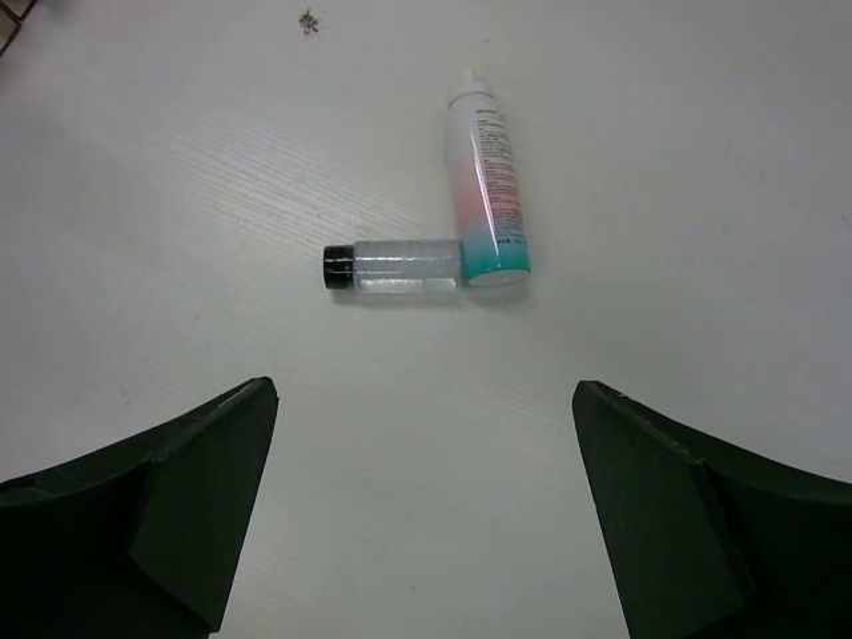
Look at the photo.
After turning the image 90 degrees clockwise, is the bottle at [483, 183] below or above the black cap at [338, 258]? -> below
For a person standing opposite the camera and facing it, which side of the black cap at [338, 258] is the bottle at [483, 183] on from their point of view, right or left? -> left
